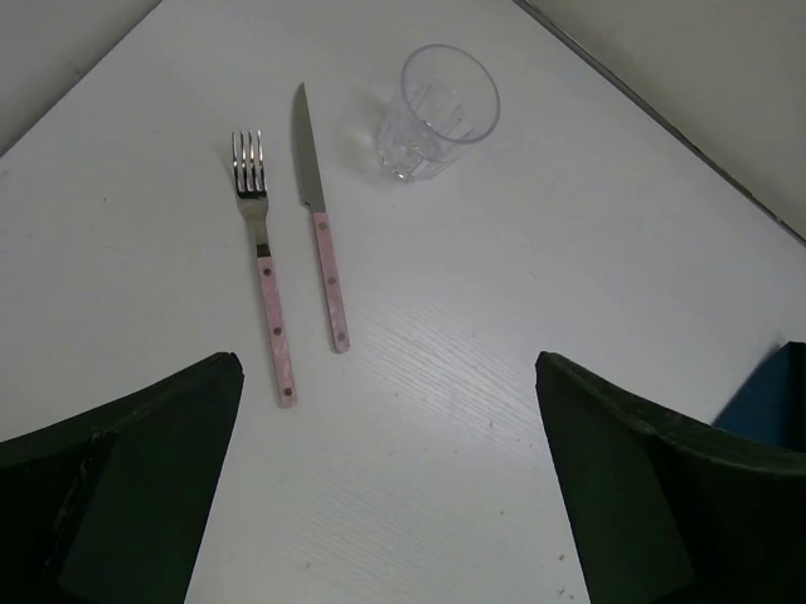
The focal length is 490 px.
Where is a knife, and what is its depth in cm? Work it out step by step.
Position in the image: (309, 179)
Edges: (294, 97), (341, 351)
Size in pixels = √((341 - 294)² + (351 - 97)²) = 258 px
Physical size ≈ 22.1 cm
Depth = focal length × physical size / size in pixels = 490 × 22.1 / 258 = 42.0 cm
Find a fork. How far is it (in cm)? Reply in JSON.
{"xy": [247, 166], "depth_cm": 39.2}
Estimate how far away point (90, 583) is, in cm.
8.1
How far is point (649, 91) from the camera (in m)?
0.58
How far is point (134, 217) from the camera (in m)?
0.36
